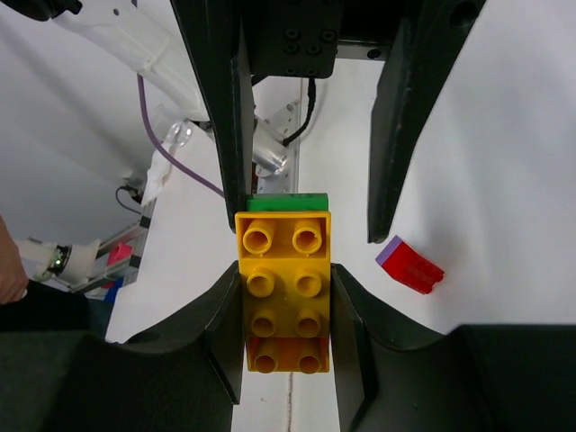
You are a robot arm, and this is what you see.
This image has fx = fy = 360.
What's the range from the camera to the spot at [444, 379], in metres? 0.044 metres
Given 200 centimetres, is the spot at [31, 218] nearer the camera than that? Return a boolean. True
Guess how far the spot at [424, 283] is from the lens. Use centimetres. 33.7 centimetres
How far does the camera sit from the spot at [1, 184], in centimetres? 121.1 centimetres
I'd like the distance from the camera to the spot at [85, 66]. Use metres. 0.943 metres
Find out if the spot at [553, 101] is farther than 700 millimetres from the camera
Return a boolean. False
